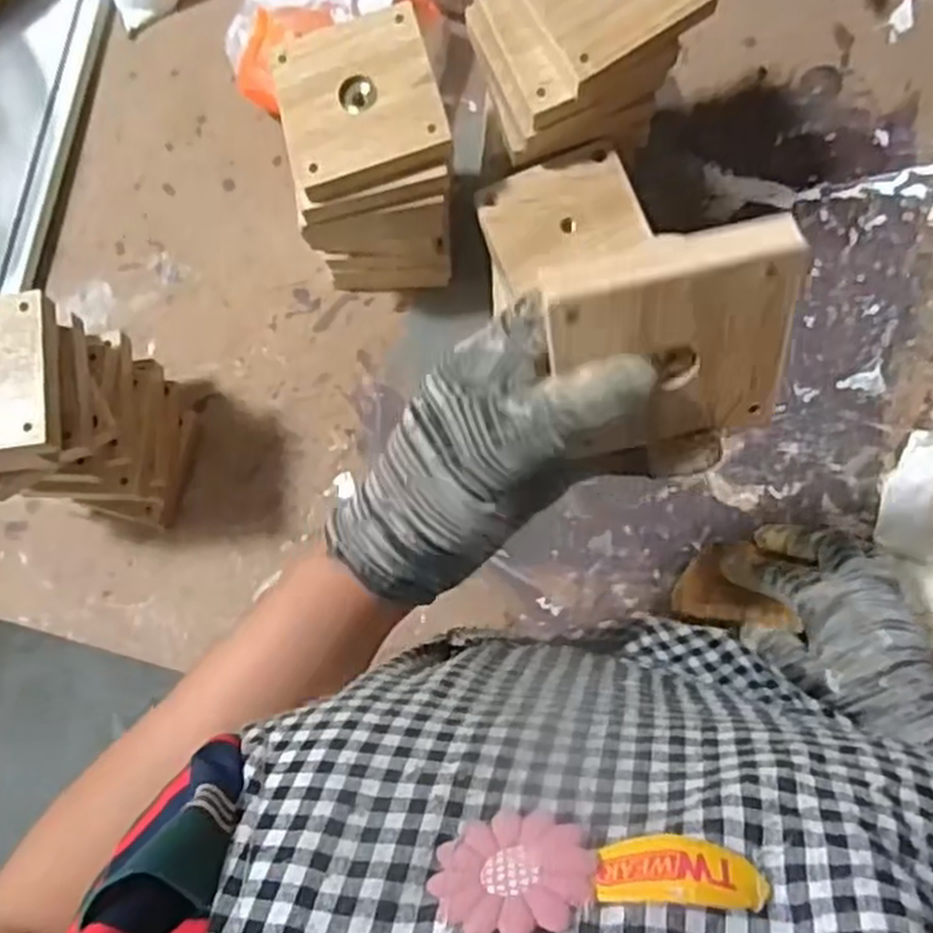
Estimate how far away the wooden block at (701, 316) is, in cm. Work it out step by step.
Endpoints: (542, 309), (809, 262)
Real size ~ 9.6 cm
Size in pixels = sqrt((809 - 542)**2 + (309 - 262)**2) = 271 px
Focal length ~ 850 px
Distance from the camera = focal length * real size / size in pixels = 850 * 9.6 / 271 = 30.1 cm
